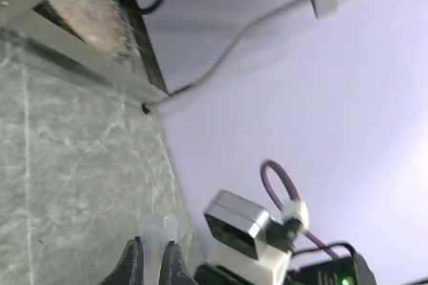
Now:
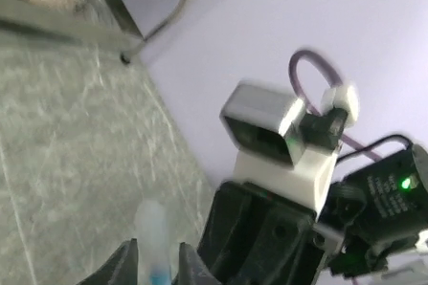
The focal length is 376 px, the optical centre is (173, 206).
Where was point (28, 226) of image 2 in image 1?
[37, 247]
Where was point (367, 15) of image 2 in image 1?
[367, 119]
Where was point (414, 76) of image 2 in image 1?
[400, 180]
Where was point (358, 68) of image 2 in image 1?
[353, 162]
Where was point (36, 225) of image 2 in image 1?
[44, 248]
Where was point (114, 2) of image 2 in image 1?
[148, 57]
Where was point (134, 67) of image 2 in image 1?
[152, 117]
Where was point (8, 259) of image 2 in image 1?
[13, 277]
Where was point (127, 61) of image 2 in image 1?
[147, 110]
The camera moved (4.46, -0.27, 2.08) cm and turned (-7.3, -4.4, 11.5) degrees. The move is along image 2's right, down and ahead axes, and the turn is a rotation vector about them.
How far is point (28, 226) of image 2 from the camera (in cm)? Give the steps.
Match in image 1: (37, 247)
Lens distortion: small
With the camera's turn undone = (37, 247) rotated by (7.3, 4.4, -11.5) degrees = (76, 221)
Shift in x = 76 - 28 = 48 px
Pixels from centre = 76 - 173 = -97 px
Depth = (focal length * move right - pixels from centre * move ahead) / shift = (376 * 4.46 - (-97) * 2.08) / 48 = (1676.96 - (-201.76)) / 48 = 1878.72 / 48 = 39.1 cm
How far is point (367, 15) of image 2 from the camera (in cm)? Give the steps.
Match in image 1: (367, 119)
Lens distortion: small
With the camera's turn undone = (367, 119) rotated by (7.3, 4.4, -11.5) degrees = (387, 18)
Shift in x = 387 - 367 = 20 px
Pixels from centre = 387 - 173 = 214 px
Depth = (focal length * move right - pixels from centre * move ahead) / shift = (376 * 4.46 - 214 * 2.08) / 20 = (1676.96 - 445.12) / 20 = 1231.84 / 20 = 61.6 cm
